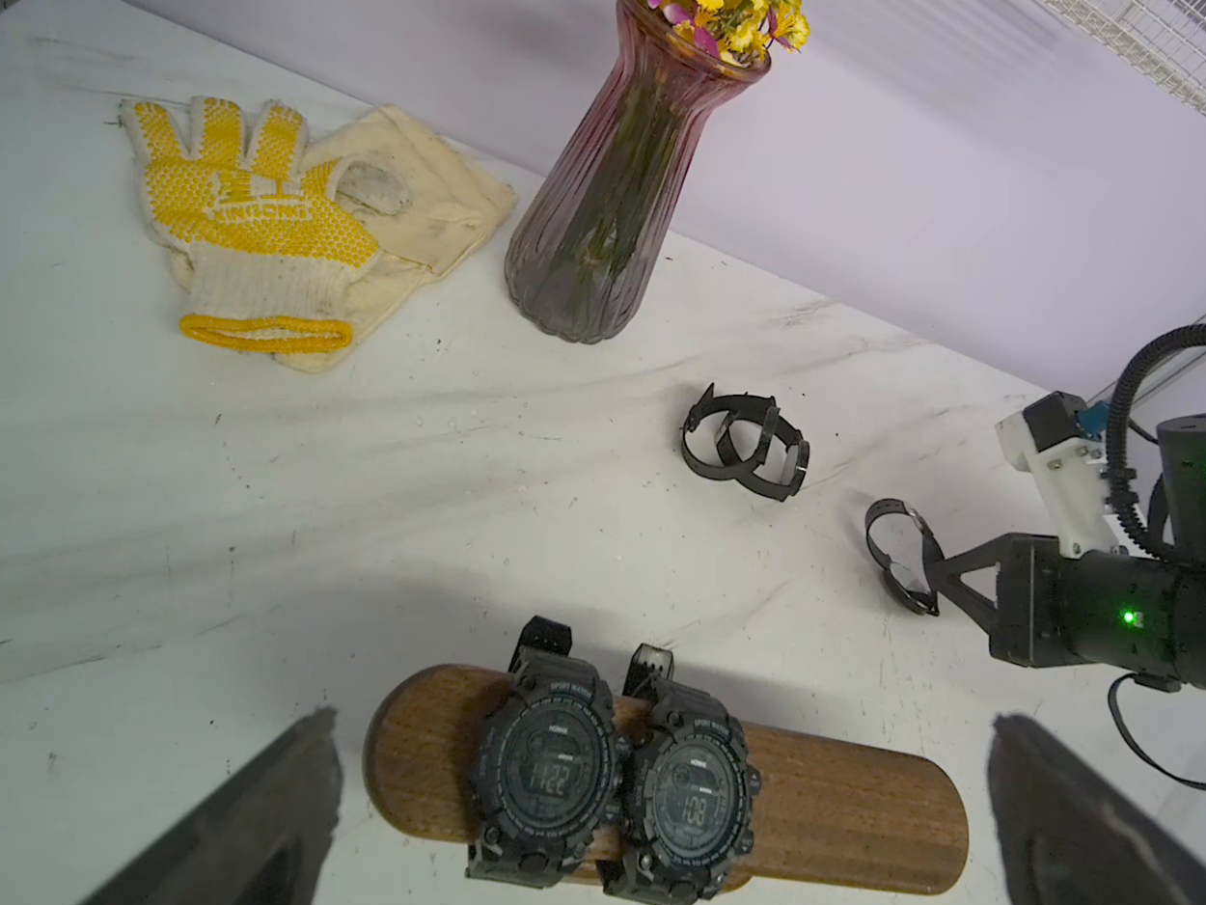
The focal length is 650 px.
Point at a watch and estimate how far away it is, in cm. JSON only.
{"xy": [555, 749], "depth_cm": 21.6}
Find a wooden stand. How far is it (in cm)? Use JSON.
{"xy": [857, 817], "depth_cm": 27.1}
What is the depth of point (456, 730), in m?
0.22
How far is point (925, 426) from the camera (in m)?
0.65
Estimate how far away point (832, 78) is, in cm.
56.9
